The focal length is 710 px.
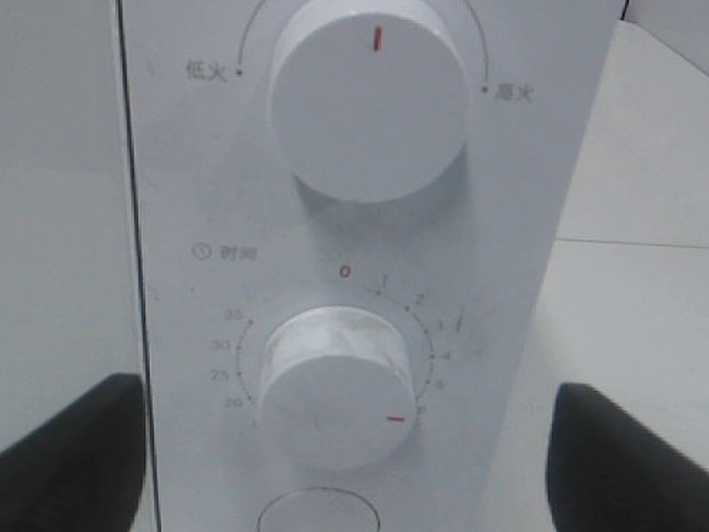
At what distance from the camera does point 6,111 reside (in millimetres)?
143

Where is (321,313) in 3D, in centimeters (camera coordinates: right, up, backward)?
(-0.8, -1.1, -16.7)

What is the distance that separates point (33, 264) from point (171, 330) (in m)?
0.034

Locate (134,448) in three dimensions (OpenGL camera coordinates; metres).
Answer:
(-0.034, -0.028, -0.112)

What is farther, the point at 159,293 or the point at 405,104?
the point at 159,293

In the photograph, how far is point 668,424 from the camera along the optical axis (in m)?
0.326

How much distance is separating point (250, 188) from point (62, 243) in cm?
4.4

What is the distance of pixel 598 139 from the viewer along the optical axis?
60.4cm

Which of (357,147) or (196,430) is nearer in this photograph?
(357,147)

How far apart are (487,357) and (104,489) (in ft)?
0.346

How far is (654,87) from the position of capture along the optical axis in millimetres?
742

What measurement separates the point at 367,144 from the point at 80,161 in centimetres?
6.2

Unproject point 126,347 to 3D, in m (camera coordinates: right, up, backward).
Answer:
(-0.055, -0.020, -0.174)

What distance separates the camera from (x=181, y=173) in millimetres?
151

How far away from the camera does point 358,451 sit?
0.172 m

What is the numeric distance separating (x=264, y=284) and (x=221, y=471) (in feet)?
0.203

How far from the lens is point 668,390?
0.345 m

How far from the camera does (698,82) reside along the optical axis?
2.532 feet

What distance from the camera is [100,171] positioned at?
15.0 cm

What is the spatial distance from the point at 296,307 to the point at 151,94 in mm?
58

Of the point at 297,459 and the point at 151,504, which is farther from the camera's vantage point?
the point at 151,504

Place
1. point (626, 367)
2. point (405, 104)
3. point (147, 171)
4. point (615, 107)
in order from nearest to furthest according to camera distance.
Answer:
point (405, 104) → point (147, 171) → point (626, 367) → point (615, 107)

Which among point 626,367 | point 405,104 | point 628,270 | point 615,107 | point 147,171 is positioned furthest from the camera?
point 615,107
